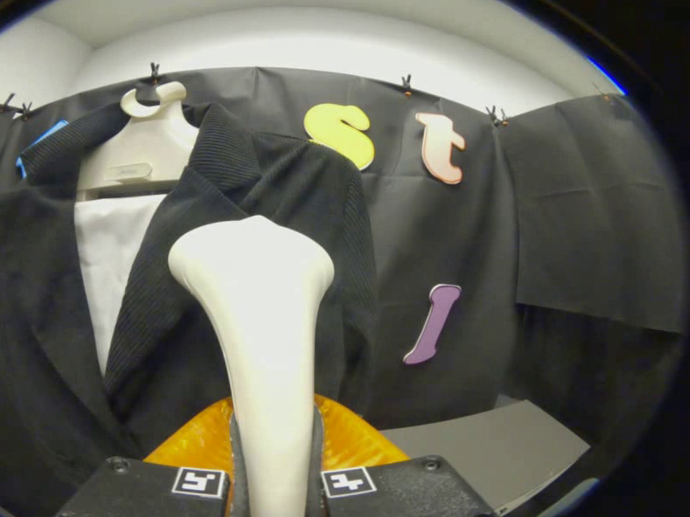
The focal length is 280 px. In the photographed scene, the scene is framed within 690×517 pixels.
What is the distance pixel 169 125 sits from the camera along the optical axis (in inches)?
7.67

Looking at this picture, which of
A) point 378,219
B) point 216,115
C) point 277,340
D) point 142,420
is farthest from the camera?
point 378,219

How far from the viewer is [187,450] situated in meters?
0.06

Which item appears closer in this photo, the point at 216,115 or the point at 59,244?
the point at 59,244

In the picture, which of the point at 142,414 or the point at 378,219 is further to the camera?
the point at 378,219

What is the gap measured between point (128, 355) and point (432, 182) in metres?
0.85

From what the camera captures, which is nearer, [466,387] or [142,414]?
[142,414]

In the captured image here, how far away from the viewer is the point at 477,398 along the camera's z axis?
0.87 m

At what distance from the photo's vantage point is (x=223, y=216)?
17.8cm

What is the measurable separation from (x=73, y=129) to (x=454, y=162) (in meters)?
0.93

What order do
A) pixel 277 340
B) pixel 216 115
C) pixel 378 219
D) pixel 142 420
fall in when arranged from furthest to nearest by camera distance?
pixel 378 219 → pixel 216 115 → pixel 142 420 → pixel 277 340

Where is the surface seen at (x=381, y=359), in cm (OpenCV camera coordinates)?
(12.1, 33.7, 78.7)

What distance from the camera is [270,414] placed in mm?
91

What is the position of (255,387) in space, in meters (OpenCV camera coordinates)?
(-0.033, 0.059, 0.097)

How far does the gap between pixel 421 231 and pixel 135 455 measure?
81.9cm

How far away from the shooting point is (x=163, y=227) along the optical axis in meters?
0.16

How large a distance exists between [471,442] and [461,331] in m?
0.52

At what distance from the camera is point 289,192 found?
0.685 feet

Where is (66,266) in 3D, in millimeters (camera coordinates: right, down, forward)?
(-194, 1, 125)

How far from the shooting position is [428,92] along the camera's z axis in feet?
2.63

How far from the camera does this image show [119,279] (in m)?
0.15

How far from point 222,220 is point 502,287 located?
3.147 ft

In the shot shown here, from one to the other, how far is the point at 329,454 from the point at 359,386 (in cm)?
15.7
